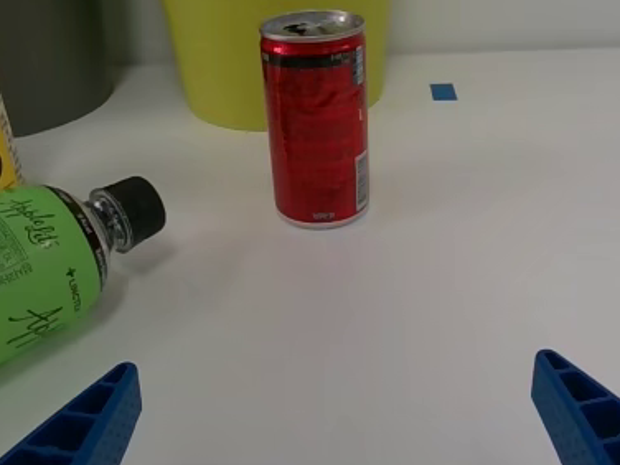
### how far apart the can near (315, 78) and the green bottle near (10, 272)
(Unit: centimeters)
15.2

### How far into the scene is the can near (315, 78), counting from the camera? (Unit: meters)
0.301

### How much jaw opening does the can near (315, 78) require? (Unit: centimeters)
4.9

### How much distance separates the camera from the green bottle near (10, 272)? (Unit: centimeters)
23.6

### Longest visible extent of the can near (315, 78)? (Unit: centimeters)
11.2

